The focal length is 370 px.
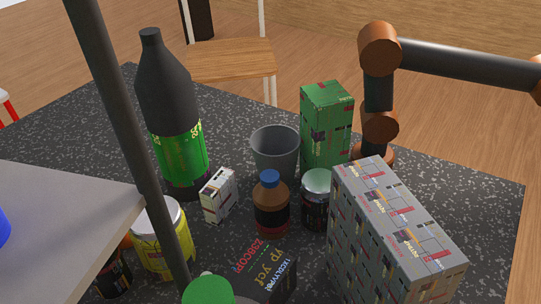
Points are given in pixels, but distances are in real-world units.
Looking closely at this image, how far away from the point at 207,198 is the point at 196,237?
3.03 inches

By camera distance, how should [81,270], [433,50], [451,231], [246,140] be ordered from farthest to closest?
[246,140] > [451,231] > [433,50] > [81,270]

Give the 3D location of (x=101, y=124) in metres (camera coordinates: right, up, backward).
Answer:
(-0.407, 0.066, -0.904)

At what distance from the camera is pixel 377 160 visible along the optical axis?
0.447 meters

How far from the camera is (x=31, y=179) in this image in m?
0.318

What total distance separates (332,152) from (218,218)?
22.4cm

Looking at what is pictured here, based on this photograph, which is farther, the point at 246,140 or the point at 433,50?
the point at 246,140

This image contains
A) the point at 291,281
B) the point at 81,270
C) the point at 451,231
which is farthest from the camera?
the point at 451,231

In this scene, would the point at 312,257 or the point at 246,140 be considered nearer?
the point at 312,257

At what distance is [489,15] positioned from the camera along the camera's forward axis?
7.593 feet

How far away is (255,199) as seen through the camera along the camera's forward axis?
1.900ft

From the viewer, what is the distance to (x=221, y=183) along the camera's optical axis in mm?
622

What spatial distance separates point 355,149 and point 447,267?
414mm

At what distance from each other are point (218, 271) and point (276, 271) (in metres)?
0.128

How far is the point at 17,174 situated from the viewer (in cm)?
32.3

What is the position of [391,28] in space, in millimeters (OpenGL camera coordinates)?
(189, 193, -585)

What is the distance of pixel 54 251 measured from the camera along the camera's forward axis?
26.0 cm

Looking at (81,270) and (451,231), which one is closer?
(81,270)

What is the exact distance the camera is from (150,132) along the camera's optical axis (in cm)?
60.8

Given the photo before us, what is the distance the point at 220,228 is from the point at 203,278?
0.425 m

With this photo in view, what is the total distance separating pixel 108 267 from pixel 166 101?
24.7 cm

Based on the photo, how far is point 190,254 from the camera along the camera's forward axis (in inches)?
22.55

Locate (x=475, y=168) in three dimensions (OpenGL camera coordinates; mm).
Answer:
(1003, -81, -1834)
